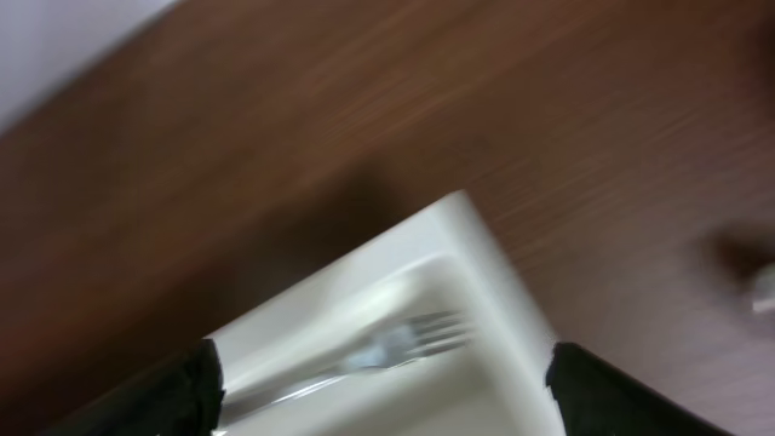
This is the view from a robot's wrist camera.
1. After a 200 mm push forward along its pointing axis, is the end effector still shy of the fork?
nope
2. left or right to line up w/ the fork?
right
